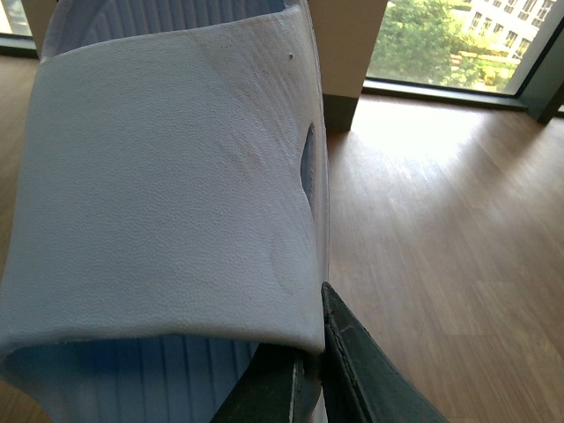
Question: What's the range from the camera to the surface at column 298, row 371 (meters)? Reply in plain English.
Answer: The surface at column 298, row 371 is at a depth of 0.065 meters.

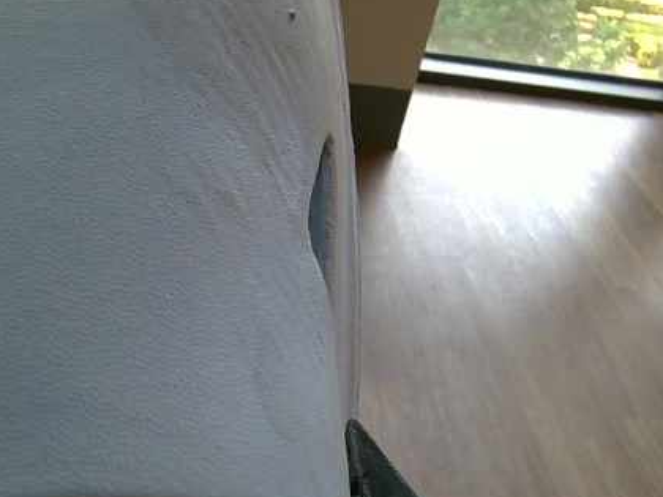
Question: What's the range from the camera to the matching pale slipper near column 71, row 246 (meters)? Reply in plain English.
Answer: The matching pale slipper near column 71, row 246 is at a depth of 0.067 meters.

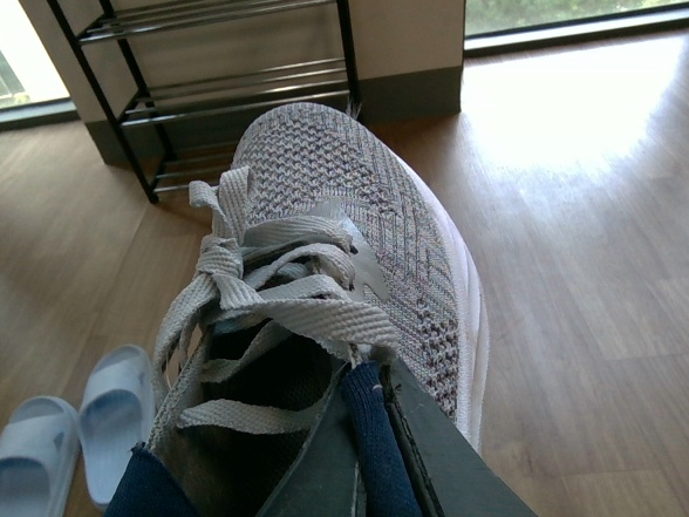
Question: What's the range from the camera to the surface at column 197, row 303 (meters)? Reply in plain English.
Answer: The surface at column 197, row 303 is at a depth of 0.106 meters.

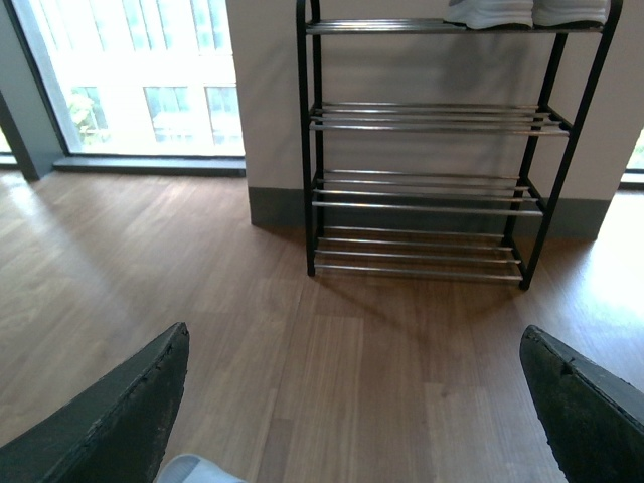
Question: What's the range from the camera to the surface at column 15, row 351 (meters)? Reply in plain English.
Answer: The surface at column 15, row 351 is at a depth of 0.769 meters.

